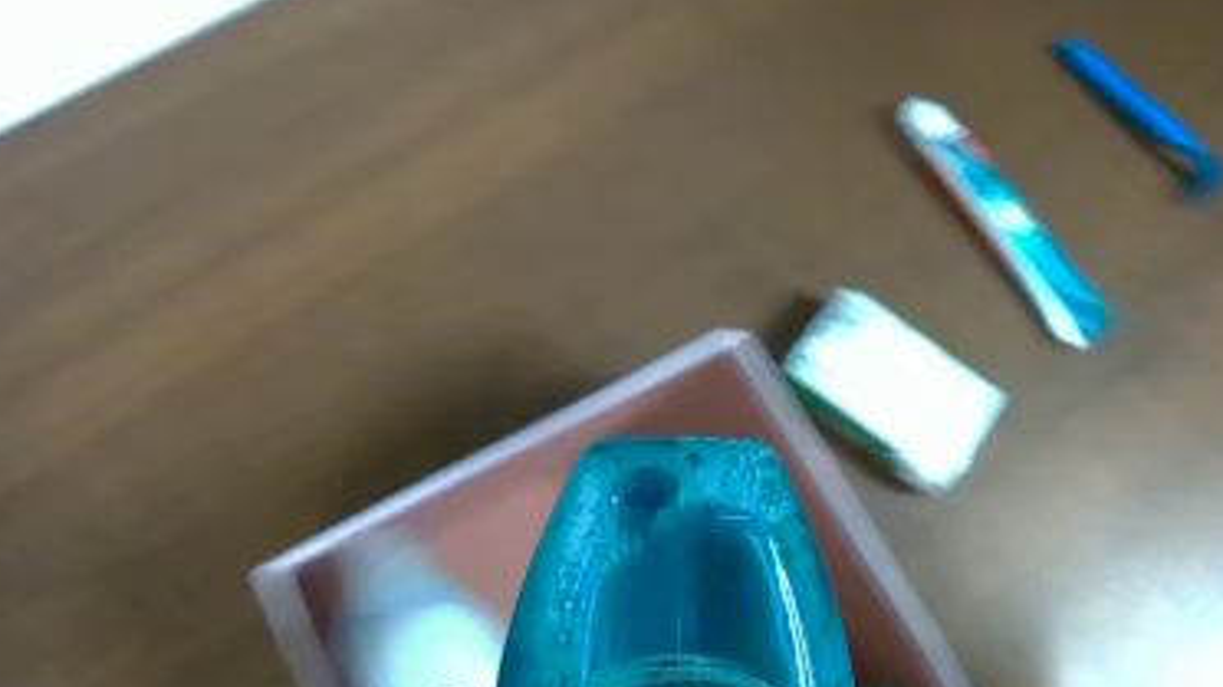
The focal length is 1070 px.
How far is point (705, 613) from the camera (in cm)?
9.5
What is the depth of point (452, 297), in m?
0.497
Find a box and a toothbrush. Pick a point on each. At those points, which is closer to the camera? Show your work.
Box: at (708, 389), depth: about 43.4 cm
Toothbrush: at (1053, 284), depth: about 53.7 cm
Depths: 43.4 < 53.7
Closer to the camera: box
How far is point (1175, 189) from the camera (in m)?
0.588
